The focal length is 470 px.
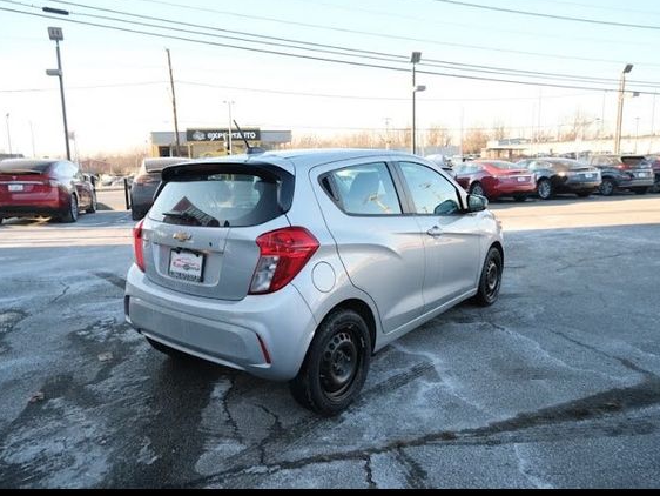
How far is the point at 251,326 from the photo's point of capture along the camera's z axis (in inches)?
103

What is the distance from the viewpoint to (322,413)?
2926 mm

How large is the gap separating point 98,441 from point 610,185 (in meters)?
20.1

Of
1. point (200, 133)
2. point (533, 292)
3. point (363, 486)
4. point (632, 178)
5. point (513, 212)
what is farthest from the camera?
point (200, 133)

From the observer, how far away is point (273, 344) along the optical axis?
8.53ft

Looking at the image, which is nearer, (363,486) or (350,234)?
(363,486)

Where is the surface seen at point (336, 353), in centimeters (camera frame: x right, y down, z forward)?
(4, 66, 297)

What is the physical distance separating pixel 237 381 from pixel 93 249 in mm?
6197

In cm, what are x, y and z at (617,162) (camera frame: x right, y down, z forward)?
(1123, -333, 1822)

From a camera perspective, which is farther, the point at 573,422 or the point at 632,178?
the point at 632,178

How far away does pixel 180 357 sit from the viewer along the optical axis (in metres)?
3.80

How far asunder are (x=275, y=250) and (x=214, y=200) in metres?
0.64

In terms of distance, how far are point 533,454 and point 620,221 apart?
419 inches

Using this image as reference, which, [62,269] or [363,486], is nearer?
[363,486]

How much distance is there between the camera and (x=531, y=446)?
2.65 meters

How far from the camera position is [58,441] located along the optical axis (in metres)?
2.74

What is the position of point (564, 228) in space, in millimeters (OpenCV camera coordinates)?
(5154, -429, 10277)

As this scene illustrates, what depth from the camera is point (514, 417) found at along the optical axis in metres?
2.95

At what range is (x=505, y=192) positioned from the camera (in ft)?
52.2

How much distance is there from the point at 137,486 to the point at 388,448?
4.32 feet

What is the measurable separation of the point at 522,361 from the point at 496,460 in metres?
1.39

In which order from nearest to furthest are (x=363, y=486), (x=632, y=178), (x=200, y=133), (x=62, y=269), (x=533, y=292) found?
(x=363, y=486) < (x=533, y=292) < (x=62, y=269) < (x=632, y=178) < (x=200, y=133)

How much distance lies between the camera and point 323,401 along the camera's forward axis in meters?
2.89
